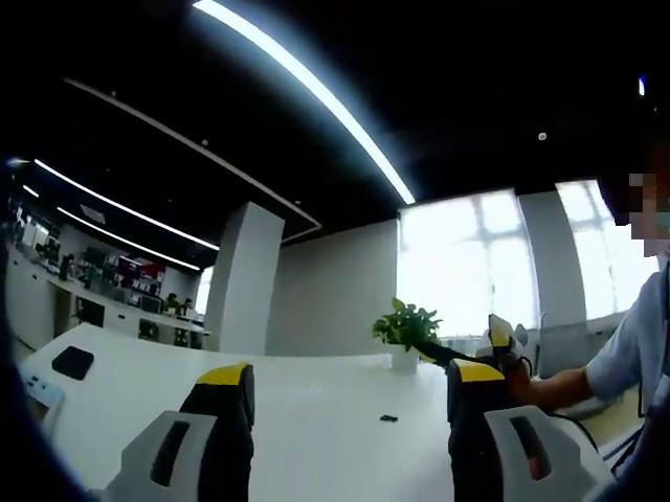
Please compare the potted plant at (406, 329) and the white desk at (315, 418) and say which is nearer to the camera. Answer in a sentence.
The white desk is in front.
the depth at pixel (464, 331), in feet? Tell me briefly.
Roughly 6.9 feet.
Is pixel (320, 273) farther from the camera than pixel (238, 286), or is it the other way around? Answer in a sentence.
Pixel (320, 273), it's more distant.
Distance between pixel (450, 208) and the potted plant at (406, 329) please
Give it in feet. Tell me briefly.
About 7.3 feet.
